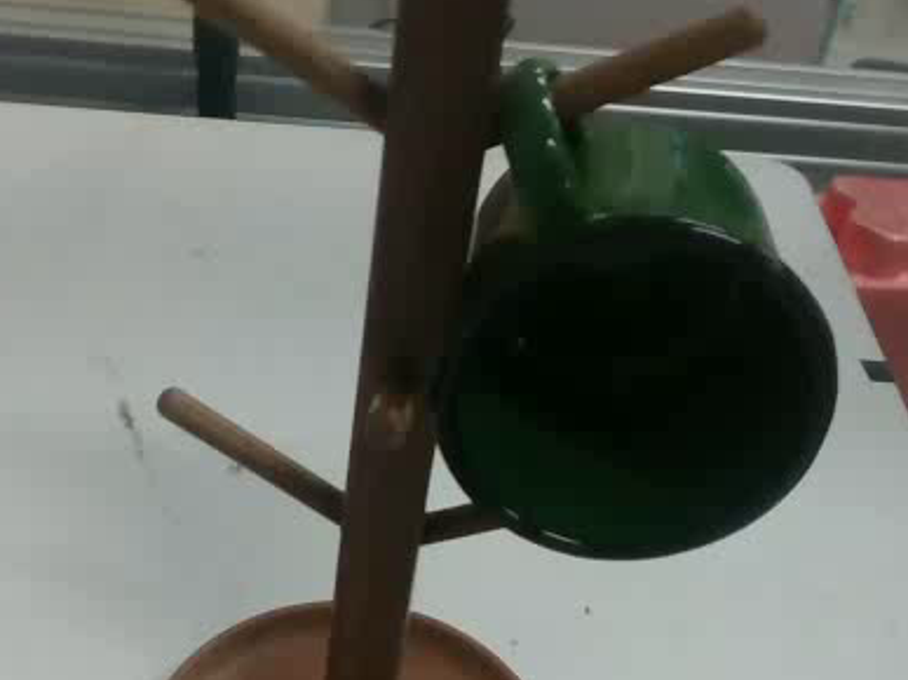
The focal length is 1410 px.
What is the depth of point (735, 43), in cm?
29.6
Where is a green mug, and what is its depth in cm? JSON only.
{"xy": [634, 399], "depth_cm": 38.5}
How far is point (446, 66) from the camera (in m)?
0.294
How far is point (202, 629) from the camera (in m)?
0.566
